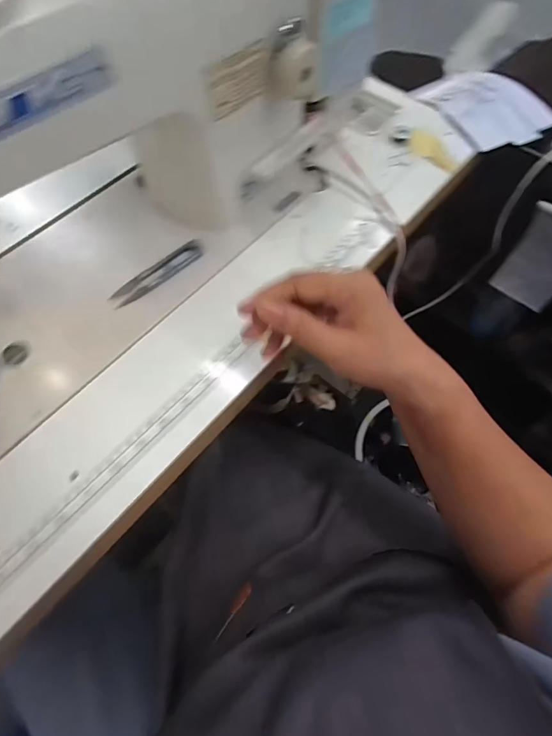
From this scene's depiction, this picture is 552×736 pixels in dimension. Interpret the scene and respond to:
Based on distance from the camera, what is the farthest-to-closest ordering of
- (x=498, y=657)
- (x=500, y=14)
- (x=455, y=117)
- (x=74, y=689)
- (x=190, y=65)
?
1. (x=500, y=14)
2. (x=455, y=117)
3. (x=74, y=689)
4. (x=190, y=65)
5. (x=498, y=657)

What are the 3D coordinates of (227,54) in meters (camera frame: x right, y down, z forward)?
(-0.036, -0.233, 0.298)

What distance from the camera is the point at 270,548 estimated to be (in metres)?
0.430

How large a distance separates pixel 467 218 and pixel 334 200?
1.625ft

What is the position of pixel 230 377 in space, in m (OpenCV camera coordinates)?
(-0.040, 0.009, 0.354)

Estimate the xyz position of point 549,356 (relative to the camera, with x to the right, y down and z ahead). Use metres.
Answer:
(0.616, -0.025, 0.880)

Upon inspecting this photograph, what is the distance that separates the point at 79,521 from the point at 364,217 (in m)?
0.390

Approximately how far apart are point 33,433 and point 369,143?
1.574 ft

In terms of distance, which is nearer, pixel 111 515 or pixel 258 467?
pixel 111 515

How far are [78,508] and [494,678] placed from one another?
0.927 feet

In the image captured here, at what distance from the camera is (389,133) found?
491mm

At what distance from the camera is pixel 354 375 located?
11.06 inches

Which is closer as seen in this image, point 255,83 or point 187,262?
point 255,83

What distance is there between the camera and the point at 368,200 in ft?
1.424

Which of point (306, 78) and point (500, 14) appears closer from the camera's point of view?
point (306, 78)

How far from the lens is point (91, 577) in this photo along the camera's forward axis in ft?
1.430

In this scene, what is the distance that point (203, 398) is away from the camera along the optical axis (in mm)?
347

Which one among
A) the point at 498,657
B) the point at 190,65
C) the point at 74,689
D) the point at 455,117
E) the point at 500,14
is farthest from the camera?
the point at 500,14

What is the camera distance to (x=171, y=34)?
0.269 metres

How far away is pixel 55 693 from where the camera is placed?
402mm

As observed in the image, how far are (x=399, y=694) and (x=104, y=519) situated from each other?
0.731ft

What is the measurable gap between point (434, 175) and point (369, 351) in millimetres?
313

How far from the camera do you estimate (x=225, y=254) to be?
43.4cm
